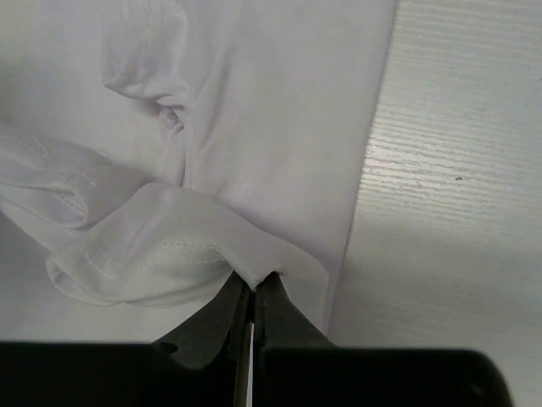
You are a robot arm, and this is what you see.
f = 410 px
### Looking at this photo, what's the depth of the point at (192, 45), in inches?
9.4 inches.

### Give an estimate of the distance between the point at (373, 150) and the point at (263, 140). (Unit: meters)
0.060 meters.

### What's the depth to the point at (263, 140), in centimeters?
22.9 centimeters.

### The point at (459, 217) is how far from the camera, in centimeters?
20.4 centimeters.

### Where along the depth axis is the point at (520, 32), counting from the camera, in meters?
0.199 meters.

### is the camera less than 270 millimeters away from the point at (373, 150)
Yes.

